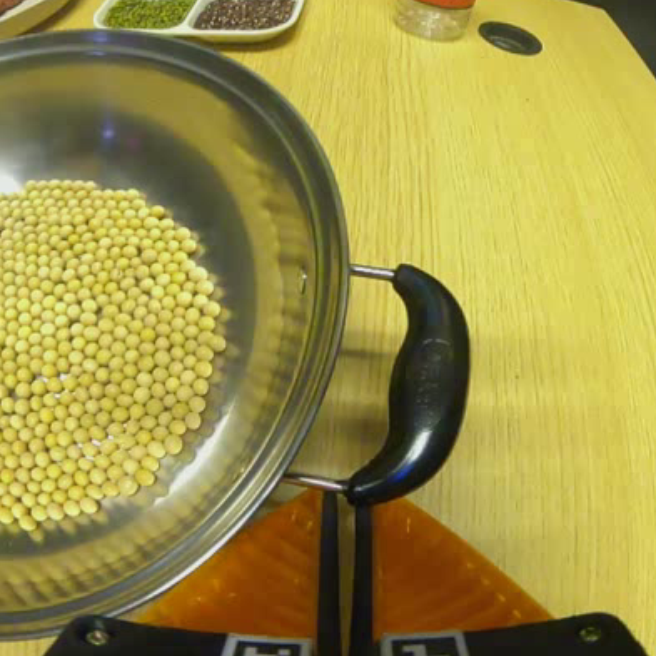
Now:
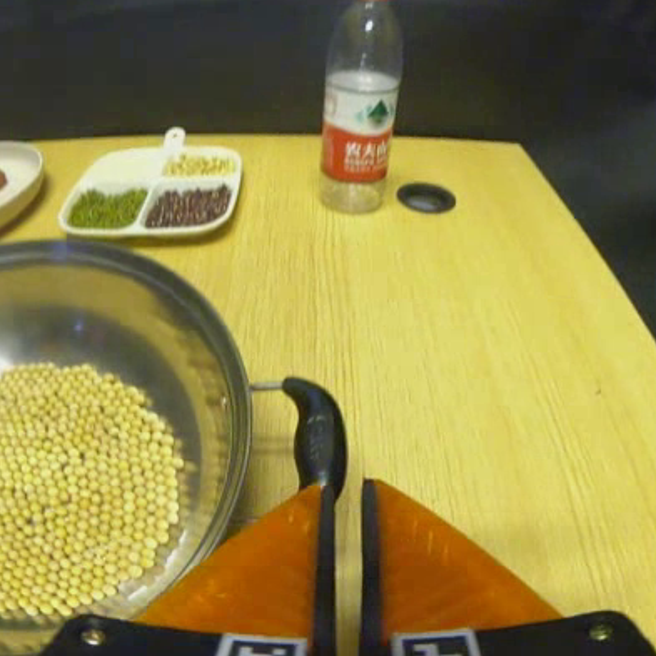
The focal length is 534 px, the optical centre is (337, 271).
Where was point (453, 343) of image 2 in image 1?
[541, 191]
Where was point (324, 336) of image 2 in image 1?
[398, 160]
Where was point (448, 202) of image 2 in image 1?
[533, 47]
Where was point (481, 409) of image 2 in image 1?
[570, 269]
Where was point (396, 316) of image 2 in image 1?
[479, 152]
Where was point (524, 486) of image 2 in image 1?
[613, 365]
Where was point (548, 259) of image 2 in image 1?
[639, 127]
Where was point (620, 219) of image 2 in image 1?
out of view
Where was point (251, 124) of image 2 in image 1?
out of view
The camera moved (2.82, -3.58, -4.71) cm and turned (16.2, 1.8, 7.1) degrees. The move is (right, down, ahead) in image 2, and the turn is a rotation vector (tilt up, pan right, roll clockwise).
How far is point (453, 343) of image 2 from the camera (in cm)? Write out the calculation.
Match in image 1: (541, 191)
Lens distortion: too large to triangulate
Depth by eye ~ 33.7 cm
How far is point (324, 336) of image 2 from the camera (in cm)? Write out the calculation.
Match in image 1: (398, 160)
Lens distortion: too large to triangulate
Depth by eye ~ 34.2 cm
